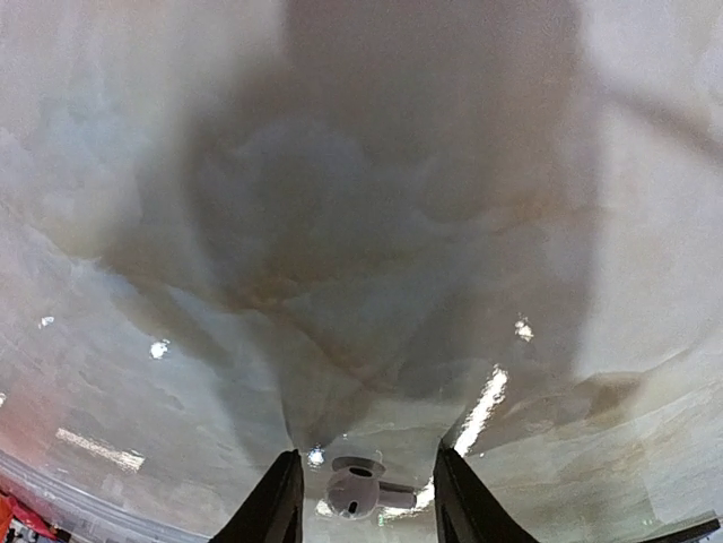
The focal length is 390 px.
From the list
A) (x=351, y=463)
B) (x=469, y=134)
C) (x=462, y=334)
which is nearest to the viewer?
(x=469, y=134)

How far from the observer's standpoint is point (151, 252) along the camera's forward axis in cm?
6.3

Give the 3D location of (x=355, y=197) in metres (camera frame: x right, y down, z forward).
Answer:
(-0.001, -0.010, 0.054)

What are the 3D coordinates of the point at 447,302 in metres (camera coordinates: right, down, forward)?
(0.014, 0.005, 0.064)

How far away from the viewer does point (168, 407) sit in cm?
9.3

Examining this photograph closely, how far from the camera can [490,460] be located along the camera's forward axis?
9.7 cm

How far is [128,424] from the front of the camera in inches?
4.13

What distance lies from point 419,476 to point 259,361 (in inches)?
2.52

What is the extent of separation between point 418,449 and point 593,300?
59mm

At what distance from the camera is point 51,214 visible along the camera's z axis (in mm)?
59

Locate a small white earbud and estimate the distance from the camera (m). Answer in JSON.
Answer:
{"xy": [353, 491], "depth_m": 0.095}

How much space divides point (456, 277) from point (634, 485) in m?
0.142

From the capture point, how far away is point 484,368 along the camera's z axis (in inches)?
2.88

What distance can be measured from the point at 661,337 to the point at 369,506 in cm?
8.7

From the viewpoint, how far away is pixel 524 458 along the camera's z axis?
96 mm

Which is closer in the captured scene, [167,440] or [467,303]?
[467,303]

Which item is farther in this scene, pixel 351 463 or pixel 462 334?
pixel 351 463

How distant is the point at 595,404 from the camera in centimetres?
8.0
